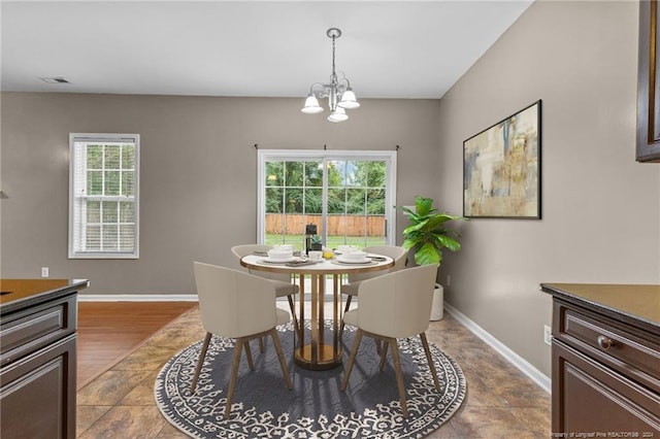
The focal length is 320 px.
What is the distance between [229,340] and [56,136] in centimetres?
369

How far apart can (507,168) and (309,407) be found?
234 centimetres

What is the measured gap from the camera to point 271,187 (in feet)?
14.4

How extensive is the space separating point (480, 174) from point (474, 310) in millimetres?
1376

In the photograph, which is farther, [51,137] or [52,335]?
[51,137]

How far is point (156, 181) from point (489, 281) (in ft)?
13.6

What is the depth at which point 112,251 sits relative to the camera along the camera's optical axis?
4297 millimetres

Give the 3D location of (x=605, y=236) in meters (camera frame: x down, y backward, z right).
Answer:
(0.09, -1.76, 1.50)

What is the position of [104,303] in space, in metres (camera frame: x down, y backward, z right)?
(1.09, -4.20, -2.93)

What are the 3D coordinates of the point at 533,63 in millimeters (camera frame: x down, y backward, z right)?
(-1146, -2371, 1494)

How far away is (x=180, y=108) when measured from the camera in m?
4.29

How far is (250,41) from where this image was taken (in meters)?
2.91

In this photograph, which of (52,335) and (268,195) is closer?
(52,335)

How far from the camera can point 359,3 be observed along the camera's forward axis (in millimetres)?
2395

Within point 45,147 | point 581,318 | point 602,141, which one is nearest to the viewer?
point 581,318

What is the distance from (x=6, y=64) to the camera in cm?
342

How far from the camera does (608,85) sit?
1740 millimetres

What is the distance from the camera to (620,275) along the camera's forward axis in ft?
5.49

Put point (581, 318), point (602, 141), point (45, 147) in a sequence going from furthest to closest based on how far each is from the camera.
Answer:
point (45, 147), point (602, 141), point (581, 318)

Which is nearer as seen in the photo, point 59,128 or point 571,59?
point 571,59

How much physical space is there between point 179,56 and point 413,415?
3641 mm

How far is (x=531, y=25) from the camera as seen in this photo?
2.39 metres

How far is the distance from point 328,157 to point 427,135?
53.6 inches
